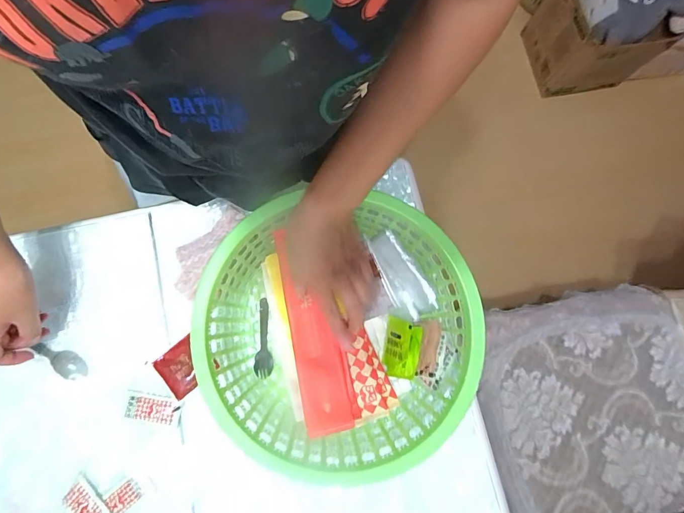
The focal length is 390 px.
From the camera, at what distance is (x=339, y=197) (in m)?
0.401

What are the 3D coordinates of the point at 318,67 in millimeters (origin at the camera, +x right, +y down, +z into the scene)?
(-16, -121, 245)

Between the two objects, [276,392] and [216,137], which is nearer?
[216,137]

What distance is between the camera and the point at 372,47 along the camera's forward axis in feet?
0.768

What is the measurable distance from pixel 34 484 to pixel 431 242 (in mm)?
568

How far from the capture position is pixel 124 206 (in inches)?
52.32

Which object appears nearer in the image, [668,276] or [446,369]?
[446,369]

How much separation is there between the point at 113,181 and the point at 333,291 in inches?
47.08

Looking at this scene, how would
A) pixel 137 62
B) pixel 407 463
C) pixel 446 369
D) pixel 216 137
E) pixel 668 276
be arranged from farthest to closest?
pixel 668 276 → pixel 446 369 → pixel 407 463 → pixel 216 137 → pixel 137 62

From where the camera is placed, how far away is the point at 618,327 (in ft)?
2.951

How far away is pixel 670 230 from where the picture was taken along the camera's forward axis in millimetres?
1580

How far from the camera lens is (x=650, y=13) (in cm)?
116.2

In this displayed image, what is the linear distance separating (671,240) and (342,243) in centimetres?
168.1

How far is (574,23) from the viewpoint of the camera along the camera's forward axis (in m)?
1.267

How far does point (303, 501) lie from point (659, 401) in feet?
2.605

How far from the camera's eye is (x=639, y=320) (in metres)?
0.904

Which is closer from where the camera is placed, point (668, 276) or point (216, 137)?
point (216, 137)

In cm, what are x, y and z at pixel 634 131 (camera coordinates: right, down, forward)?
(121.8, -53.0, 171.3)

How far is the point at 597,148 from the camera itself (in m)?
1.790

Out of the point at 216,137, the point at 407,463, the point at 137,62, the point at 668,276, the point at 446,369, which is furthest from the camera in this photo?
the point at 668,276

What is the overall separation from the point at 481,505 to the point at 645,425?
22.22 inches

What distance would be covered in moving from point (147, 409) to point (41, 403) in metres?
0.138

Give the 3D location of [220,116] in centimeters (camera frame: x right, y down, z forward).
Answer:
(-9.3, -10.6, 28.5)
